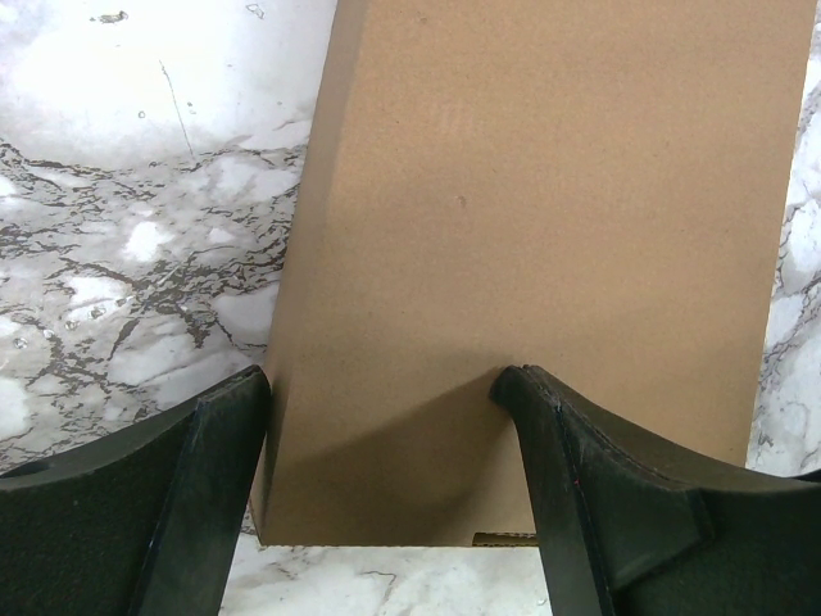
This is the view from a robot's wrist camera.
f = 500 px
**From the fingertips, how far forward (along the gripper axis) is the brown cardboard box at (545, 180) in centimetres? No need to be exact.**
5 cm.

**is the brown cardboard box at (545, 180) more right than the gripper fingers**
Yes.

